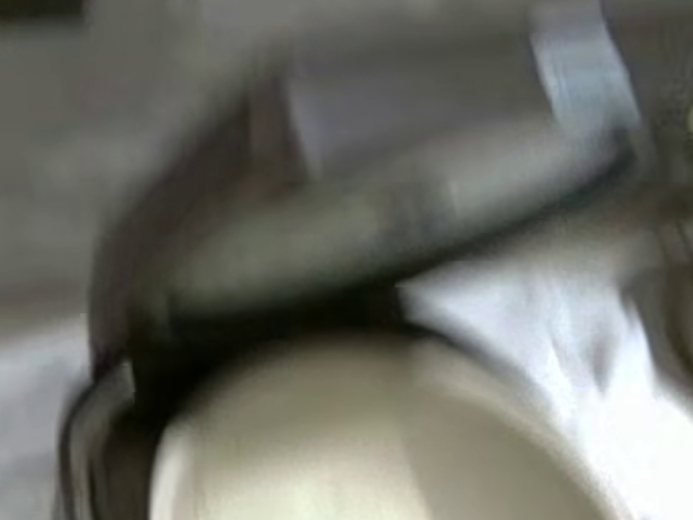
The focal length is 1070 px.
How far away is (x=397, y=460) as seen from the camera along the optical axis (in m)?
0.636

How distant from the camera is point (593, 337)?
3.204ft

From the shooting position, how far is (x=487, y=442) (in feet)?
1.984

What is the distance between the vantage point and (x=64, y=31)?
25.18 inches

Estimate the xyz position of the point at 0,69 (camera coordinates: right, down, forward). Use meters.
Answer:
(-0.215, -0.119, 0.632)

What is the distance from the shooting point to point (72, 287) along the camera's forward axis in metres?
0.767

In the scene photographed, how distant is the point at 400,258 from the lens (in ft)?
1.593

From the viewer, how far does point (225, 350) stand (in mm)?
538

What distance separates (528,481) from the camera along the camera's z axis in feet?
1.959

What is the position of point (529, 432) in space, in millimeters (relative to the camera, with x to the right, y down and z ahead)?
(92, 87, 585)

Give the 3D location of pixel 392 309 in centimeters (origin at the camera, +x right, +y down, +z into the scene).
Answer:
(2.1, 2.3, 57.1)

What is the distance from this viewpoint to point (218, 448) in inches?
22.31
